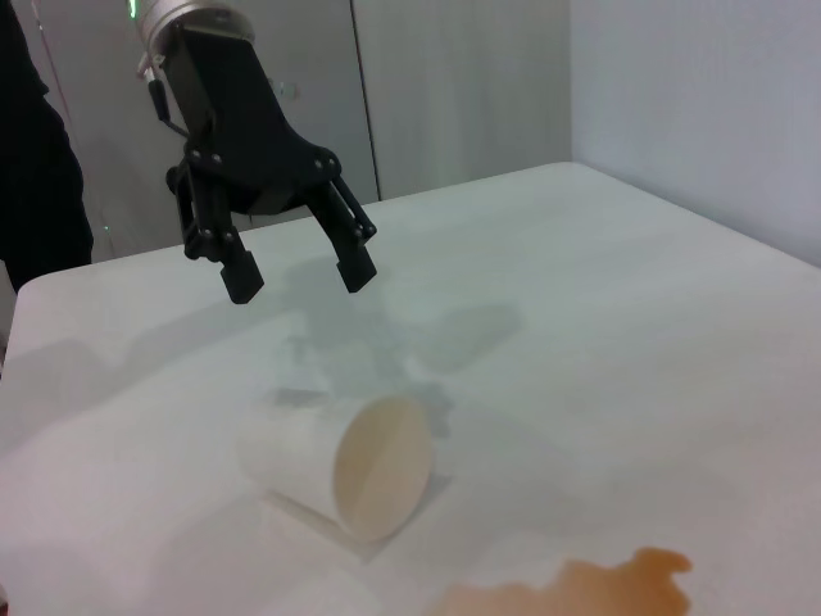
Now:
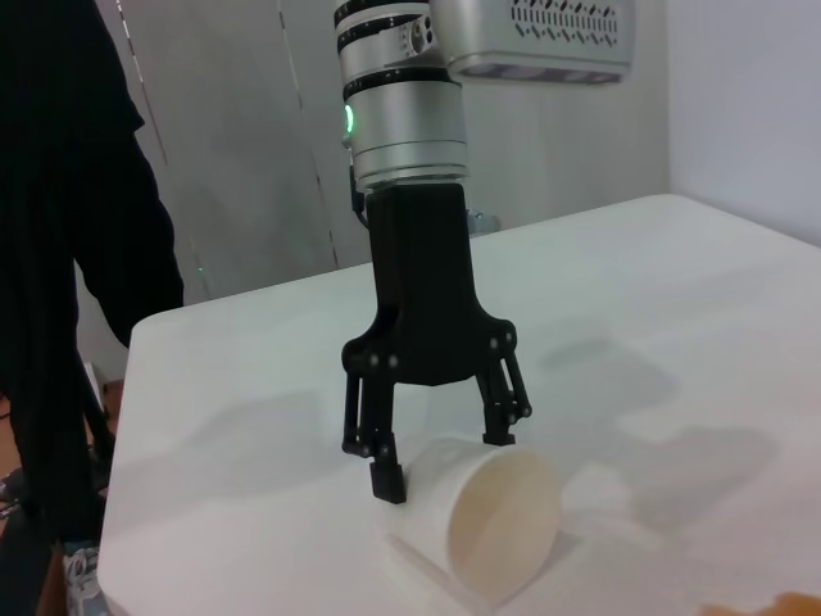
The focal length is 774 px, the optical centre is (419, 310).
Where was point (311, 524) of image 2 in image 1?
[195, 490]
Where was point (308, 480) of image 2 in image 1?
[195, 446]
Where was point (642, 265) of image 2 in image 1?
[540, 231]
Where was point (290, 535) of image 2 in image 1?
[173, 502]
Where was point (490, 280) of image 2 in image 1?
[393, 244]
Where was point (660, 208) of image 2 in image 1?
[562, 176]
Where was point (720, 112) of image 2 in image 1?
[619, 82]
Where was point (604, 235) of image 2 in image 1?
[507, 201]
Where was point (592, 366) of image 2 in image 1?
[485, 331]
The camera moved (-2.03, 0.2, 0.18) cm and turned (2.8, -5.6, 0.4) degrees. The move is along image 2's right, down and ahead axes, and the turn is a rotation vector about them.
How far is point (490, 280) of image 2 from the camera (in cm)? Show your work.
Same point in image 1: (393, 244)
Lens distortion: small
With the camera's turn undone = (393, 244) rotated by (-2.8, 5.6, -0.4) degrees = (468, 282)
Shift in x = 468 - 490 = -22 px
Pixels from centre = 468 - 419 = 49 px
Depth = (focal length * move right - pixels from centre * move ahead) / shift = (774 * (-2.03) - 49 * 0.18) / (-22) = (-1571.22 - 8.82) / (-22) = -1580.04 / (-22) = 71.8 cm
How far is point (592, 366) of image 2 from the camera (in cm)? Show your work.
Same point in image 1: (485, 331)
Lens distortion: small
With the camera's turn undone = (485, 331) rotated by (-2.8, 5.6, -0.4) degrees = (563, 369)
Shift in x = 563 - 592 = -29 px
Pixels from centre = 563 - 419 = 144 px
Depth = (focal length * move right - pixels from centre * move ahead) / shift = (774 * (-2.03) - 144 * 0.18) / (-29) = (-1571.22 - 25.92) / (-29) = -1597.14 / (-29) = 55.1 cm
